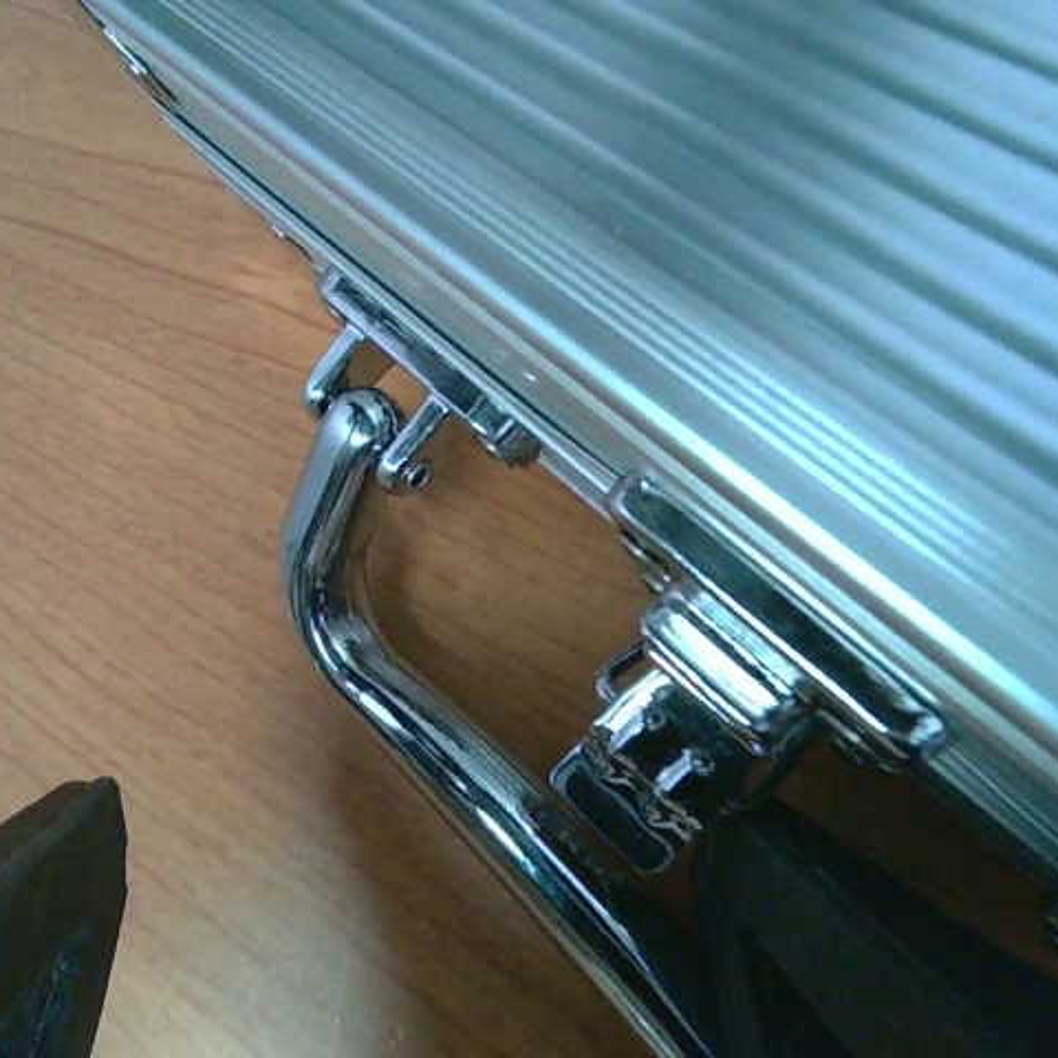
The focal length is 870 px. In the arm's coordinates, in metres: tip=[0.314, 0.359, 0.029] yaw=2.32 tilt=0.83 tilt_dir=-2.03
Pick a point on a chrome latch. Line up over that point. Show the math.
Chrome latch: pixel (664, 761)
Where the gripper would land: (437, 831)
Error right in the image: about 0.028 m
Error up in the image: about 0.007 m
Image right, in the arm's axes = (cos(yaw), sin(yaw)) = (cos(2.32), sin(2.32)) = (-0.681, 0.732)
Image up, in the arm's axes = (-sin(yaw), cos(yaw)) = (-0.732, -0.681)
Move = error right * image right + error up * image up = 0.028 * (-0.681, 0.732) + 0.007 * (-0.732, -0.681) = (-0.024, 0.016) m
Target = tip + move = (0.314, 0.359) + (-0.024, 0.016) = (0.290, 0.375) m
Length of the move = sqrt((-0.024)^2 + 0.016^2) = 0.029 m
Lined up to begin with (within 0.02 m)? 0.029 >= 0.02, so no
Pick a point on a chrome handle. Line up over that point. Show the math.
Chrome handle: pixel (355, 618)
Where the gripper would land: (437, 831)
Error right in the image: about -0.012 m
Error up in the image: about 0.027 m
Image right, in the arm's axes = (cos(yaw), sin(yaw)) = (cos(2.32), sin(2.32)) = (-0.681, 0.732)
Image up, in the arm's axes = (-sin(yaw), cos(yaw)) = (-0.732, -0.681)
Move = error right * image right + error up * image up = -0.012 * (-0.681, 0.732) + 0.027 * (-0.732, -0.681) = (-0.012, -0.027) m
Target = tip + move = (0.314, 0.359) + (-0.012, -0.027) = (0.302, 0.332) m
Length of the move = sqrt((-0.012)^2 + (-0.027)^2) = 0.030 m
Lined up to begin with (within 0.02 m)? 0.030 >= 0.02, so no
